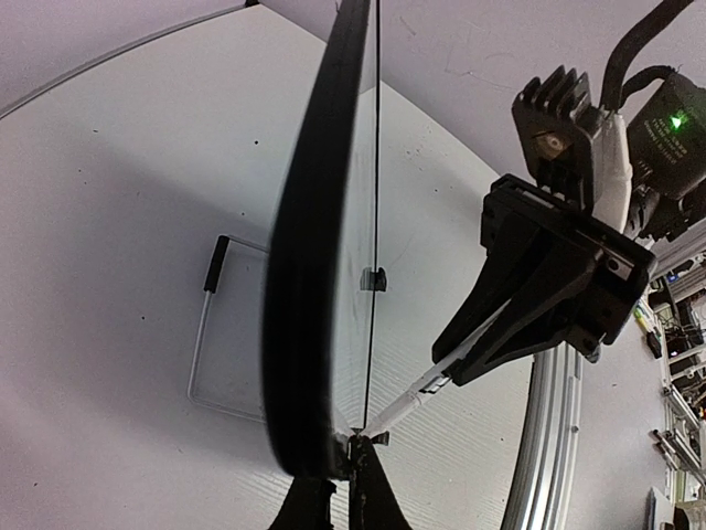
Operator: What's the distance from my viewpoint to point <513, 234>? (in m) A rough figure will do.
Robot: Point <513, 234> sits about 0.17 m away.
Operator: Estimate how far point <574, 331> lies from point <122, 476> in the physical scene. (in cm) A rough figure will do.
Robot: About 31 cm.
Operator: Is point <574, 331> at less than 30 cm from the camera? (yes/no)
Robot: yes
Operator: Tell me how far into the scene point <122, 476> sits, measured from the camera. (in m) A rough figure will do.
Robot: Close to 0.21 m.
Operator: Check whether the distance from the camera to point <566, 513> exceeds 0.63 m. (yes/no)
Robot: no
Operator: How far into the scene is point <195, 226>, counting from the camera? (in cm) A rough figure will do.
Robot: I'd estimate 34 cm.
